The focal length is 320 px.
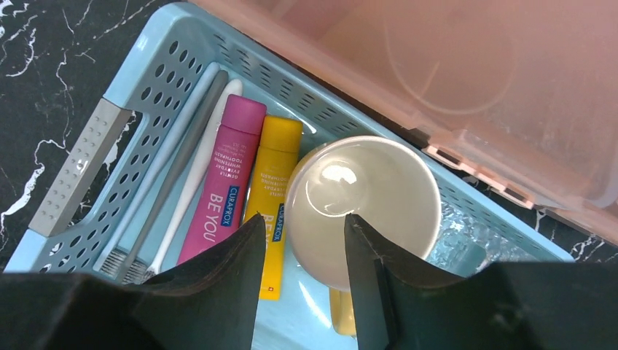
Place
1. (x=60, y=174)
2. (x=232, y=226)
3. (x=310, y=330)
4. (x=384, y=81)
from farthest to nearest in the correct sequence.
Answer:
(x=310, y=330) > (x=232, y=226) > (x=60, y=174) > (x=384, y=81)

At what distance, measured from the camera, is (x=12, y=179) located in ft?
0.777

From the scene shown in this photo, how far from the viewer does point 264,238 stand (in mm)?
137

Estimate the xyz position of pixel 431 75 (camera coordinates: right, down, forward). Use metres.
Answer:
(0.051, -0.043, 0.131)

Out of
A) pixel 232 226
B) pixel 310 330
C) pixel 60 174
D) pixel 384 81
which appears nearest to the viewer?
pixel 384 81

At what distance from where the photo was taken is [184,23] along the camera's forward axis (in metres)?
0.161

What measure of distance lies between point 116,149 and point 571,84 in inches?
11.04

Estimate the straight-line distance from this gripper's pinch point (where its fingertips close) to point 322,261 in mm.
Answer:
34

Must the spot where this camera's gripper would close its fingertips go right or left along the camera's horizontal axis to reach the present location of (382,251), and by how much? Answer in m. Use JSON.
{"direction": "right", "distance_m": 0.024}

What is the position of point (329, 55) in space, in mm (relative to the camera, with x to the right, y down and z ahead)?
(8, -52, 133)

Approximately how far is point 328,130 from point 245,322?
0.174m

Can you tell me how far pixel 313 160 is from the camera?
15.3 cm

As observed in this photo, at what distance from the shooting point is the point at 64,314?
0.102 ft

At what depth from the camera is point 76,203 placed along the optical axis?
0.172m

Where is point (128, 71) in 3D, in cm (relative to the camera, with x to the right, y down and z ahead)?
(-9.1, -5.4, 15.8)

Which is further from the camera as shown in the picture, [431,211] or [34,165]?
[34,165]

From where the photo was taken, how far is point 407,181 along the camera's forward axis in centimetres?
17.5

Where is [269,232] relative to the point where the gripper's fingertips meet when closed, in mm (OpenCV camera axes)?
(-28, 22, 86)

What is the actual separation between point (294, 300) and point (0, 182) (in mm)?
244

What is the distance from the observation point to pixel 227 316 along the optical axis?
0.076 meters

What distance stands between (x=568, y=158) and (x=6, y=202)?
36.0 cm

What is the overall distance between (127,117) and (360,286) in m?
0.151

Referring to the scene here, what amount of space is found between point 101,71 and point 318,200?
18.9 cm

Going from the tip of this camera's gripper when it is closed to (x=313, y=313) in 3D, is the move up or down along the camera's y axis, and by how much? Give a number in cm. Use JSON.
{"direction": "down", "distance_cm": 9.8}

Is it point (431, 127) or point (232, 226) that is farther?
point (232, 226)

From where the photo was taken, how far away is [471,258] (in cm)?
27.0

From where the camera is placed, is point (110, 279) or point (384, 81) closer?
point (384, 81)
